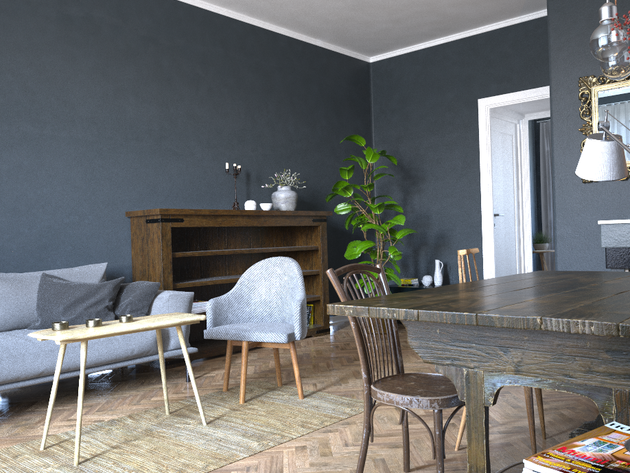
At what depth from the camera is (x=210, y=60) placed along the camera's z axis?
17.6ft

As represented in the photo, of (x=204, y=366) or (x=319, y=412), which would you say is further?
(x=204, y=366)

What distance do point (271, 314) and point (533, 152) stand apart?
8.21 metres

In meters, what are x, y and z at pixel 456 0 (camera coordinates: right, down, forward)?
(1.26, -2.11, 5.42)

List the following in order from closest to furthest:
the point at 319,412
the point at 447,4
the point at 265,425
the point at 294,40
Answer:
1. the point at 265,425
2. the point at 319,412
3. the point at 447,4
4. the point at 294,40

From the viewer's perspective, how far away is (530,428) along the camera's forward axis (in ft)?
7.89

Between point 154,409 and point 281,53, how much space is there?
387 centimetres

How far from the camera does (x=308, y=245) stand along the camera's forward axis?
5.93 m

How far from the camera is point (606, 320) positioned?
129 cm

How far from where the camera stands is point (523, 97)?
5.85 metres

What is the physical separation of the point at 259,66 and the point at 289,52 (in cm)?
46

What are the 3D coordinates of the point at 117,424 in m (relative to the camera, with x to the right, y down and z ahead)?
(-1.01, 0.96, 3.11)

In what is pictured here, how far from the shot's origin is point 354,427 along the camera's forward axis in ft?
9.62

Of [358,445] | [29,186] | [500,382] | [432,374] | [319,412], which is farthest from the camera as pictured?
[29,186]

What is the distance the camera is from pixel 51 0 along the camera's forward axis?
4.32 m

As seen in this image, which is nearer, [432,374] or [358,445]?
[432,374]

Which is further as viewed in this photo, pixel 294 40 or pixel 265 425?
pixel 294 40

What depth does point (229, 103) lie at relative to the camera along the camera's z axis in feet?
18.1

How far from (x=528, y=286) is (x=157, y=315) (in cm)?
189

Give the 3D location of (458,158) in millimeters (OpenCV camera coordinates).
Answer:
(1503, -821, 6372)

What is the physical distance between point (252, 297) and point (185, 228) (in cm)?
149

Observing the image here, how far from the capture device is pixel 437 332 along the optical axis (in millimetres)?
1737

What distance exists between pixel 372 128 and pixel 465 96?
1.22 meters
